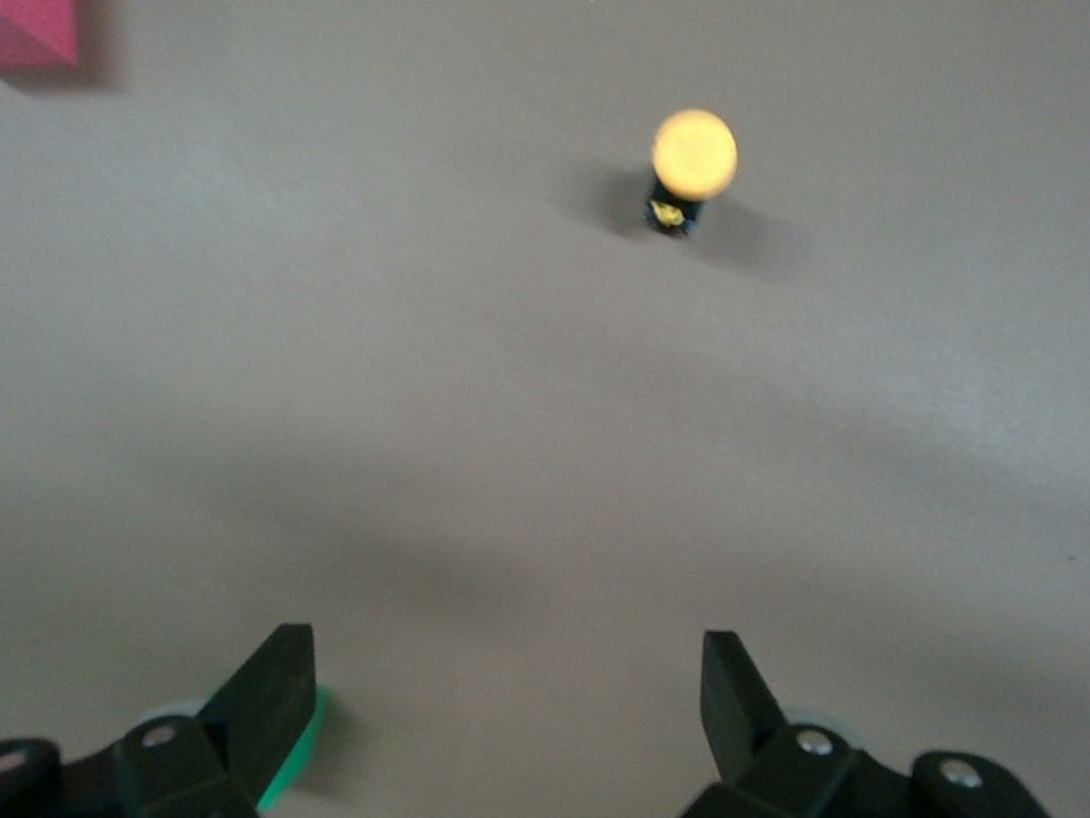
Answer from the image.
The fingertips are 0.22 m off the table.
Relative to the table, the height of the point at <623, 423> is 0.00 m.
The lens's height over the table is 0.39 m.
